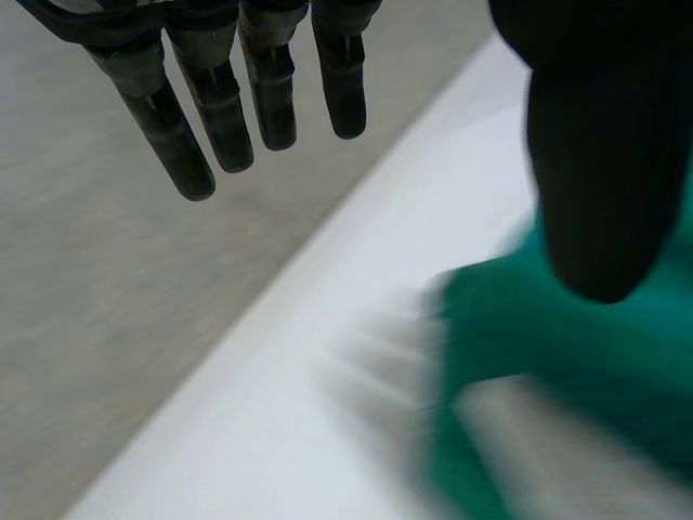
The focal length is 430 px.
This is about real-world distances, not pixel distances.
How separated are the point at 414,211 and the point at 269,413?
0.681 feet

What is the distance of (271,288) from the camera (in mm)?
579

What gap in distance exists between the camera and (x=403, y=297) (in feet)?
0.926

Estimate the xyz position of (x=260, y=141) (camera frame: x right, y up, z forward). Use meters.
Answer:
(-0.122, 0.171, 0.592)

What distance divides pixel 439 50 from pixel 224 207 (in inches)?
17.88

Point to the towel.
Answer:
(585, 369)

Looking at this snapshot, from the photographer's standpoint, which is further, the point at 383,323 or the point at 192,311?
the point at 192,311

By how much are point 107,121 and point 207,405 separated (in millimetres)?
364

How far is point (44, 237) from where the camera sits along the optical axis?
1.603 ft

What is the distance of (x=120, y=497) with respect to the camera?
15.58 inches

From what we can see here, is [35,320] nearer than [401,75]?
Yes

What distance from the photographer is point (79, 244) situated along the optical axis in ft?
1.651

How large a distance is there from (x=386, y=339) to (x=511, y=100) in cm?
29.1

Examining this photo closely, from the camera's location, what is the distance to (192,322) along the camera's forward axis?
21.93 inches

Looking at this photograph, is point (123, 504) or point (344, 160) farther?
point (344, 160)

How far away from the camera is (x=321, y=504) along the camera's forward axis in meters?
0.195

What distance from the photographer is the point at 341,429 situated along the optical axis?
0.741ft

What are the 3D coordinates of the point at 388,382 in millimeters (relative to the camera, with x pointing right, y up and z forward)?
(22, -63, 226)
